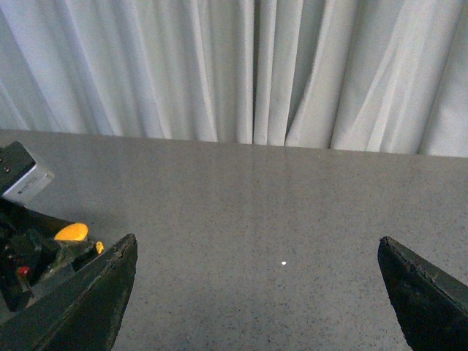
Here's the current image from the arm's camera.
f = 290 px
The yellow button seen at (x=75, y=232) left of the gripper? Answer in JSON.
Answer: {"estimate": true}
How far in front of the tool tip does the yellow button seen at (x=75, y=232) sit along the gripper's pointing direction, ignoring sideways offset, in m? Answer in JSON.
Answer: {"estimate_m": 0.177}
